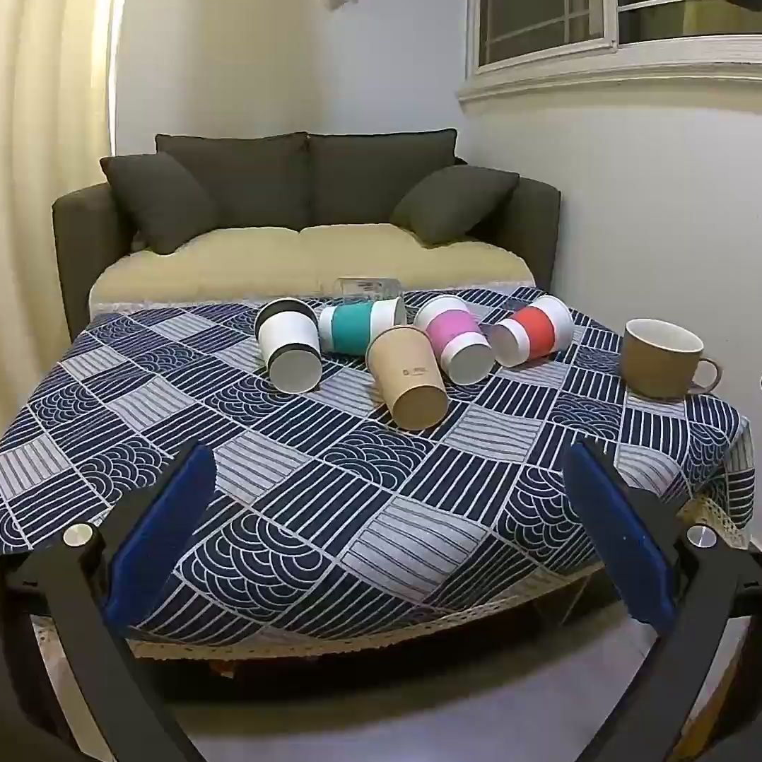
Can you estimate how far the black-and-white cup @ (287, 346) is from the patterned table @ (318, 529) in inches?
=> around 7.6in
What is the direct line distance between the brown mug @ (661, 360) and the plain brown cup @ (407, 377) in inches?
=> around 11.0in
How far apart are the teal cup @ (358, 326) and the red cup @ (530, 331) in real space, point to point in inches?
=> around 7.8in
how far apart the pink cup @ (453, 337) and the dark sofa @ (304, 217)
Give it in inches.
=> around 44.5in
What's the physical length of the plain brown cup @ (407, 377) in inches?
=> around 4.0in
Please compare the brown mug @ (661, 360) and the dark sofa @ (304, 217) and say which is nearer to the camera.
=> the brown mug
